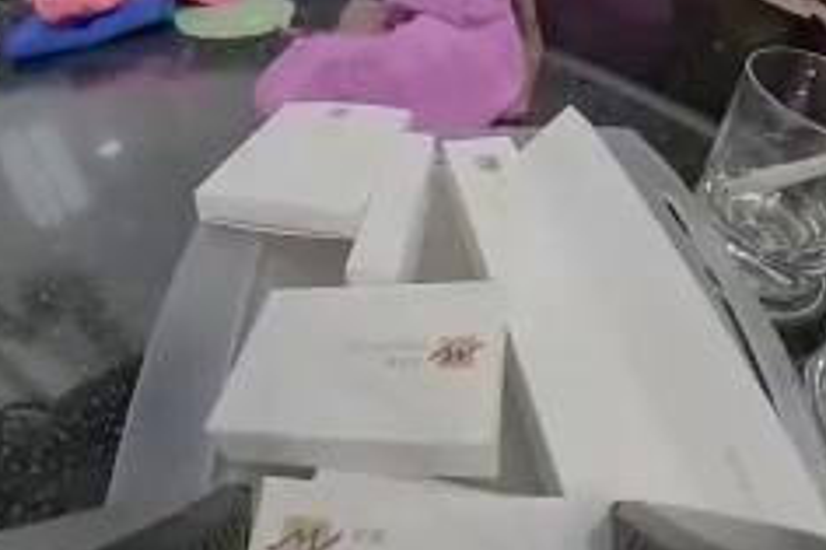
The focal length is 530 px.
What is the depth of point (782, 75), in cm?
20.7
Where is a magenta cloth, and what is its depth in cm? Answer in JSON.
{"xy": [442, 61], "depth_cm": 30.1}
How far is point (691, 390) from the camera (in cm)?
12.6
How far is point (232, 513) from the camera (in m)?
0.089
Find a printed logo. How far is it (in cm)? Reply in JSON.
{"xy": [302, 548], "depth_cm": 9.5}
